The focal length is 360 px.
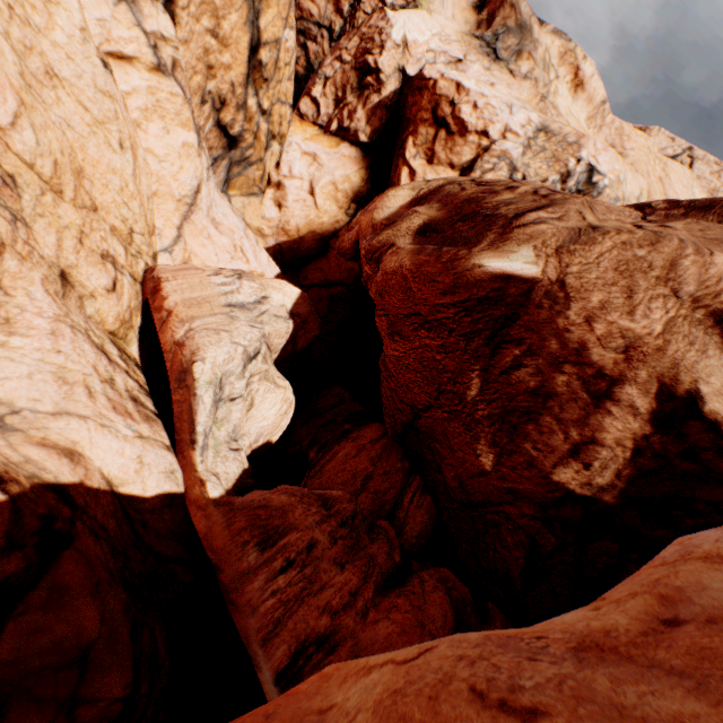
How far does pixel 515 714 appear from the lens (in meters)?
3.04

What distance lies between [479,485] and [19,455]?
11.5 metres

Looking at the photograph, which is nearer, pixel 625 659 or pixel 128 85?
pixel 625 659

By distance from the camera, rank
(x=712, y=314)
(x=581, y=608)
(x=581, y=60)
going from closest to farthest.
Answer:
(x=581, y=608), (x=712, y=314), (x=581, y=60)

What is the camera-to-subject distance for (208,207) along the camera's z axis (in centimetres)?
1708

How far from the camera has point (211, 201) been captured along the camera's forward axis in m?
17.6

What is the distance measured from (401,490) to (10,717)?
12629 millimetres

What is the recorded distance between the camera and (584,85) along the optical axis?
114 ft

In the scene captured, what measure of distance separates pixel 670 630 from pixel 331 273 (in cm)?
2892

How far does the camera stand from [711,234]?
11.3m

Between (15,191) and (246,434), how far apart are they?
28.9ft

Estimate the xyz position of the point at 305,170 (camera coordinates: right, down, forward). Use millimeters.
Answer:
(-4375, -14980, 28281)

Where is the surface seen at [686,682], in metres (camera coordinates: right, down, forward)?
(3.00, 2.97, 3.34)

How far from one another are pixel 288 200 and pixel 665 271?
2555cm

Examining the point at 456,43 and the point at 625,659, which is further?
the point at 456,43

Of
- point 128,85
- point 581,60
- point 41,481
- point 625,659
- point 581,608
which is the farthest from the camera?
point 581,60

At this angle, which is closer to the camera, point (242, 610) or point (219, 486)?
point (242, 610)

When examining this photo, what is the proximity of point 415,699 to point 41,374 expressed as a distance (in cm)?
904

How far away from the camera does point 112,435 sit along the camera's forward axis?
8391mm

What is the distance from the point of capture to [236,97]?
69.9 ft

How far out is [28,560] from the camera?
18.9 feet

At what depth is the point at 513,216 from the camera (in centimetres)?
1130

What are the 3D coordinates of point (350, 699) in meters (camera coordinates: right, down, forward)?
(-0.11, 3.31, 3.54)
